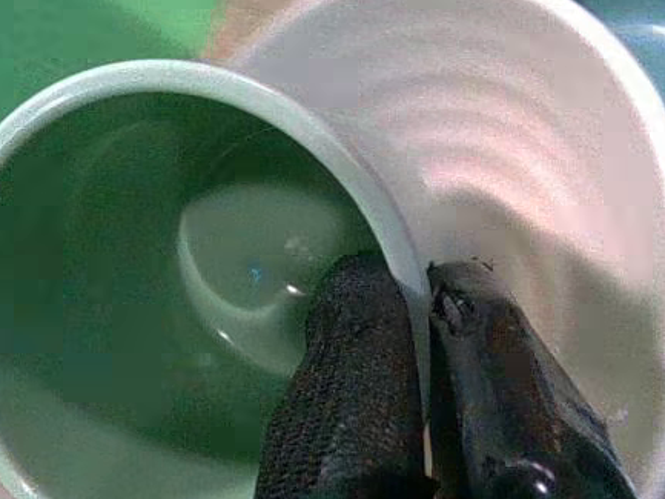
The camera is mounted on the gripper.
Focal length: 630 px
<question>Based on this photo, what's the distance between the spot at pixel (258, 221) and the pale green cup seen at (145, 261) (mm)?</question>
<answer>~25 mm</answer>
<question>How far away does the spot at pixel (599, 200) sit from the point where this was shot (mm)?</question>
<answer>~116 mm</answer>
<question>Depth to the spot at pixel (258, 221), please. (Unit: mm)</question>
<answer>~136 mm</answer>
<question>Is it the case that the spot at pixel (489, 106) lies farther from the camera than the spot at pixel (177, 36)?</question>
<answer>No</answer>
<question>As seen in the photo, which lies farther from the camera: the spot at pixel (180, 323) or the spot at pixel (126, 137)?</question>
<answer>The spot at pixel (180, 323)</answer>
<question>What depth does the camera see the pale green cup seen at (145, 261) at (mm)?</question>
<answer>~135 mm</answer>
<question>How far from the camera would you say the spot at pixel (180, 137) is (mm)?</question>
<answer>~124 mm</answer>
